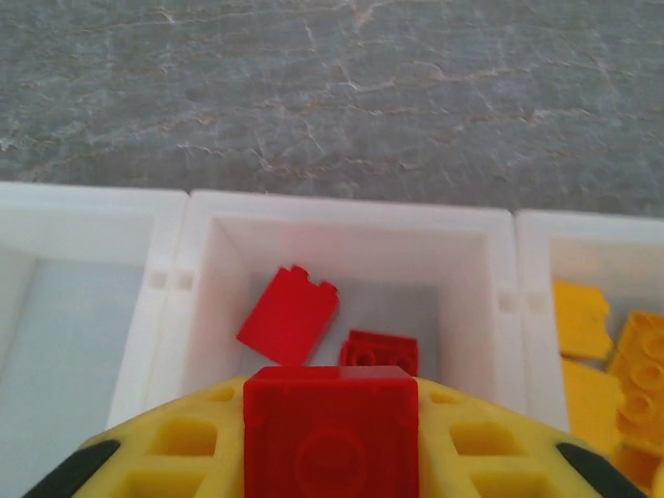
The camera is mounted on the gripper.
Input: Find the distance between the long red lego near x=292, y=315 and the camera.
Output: Approximately 17.9 cm.
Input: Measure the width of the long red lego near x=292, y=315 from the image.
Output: I'd estimate 3.2 cm.
